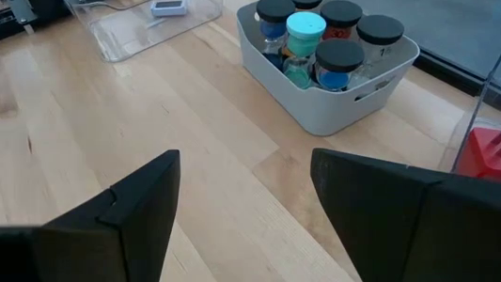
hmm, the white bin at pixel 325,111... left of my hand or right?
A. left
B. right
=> B
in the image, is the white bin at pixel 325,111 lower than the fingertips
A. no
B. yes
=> A
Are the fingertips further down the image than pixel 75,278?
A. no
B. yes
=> A
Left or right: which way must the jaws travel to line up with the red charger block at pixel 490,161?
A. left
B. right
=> B
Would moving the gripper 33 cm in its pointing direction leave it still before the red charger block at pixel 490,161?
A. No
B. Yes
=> A
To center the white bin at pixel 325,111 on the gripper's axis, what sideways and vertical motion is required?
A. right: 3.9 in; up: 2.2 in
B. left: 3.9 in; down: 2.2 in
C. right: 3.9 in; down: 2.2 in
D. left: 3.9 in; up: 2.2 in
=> C
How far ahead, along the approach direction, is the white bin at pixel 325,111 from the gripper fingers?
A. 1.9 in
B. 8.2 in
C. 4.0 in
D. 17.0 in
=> B
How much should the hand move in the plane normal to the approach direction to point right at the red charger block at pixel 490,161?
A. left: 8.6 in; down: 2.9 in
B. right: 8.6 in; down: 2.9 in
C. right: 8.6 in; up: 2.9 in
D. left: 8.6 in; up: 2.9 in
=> B
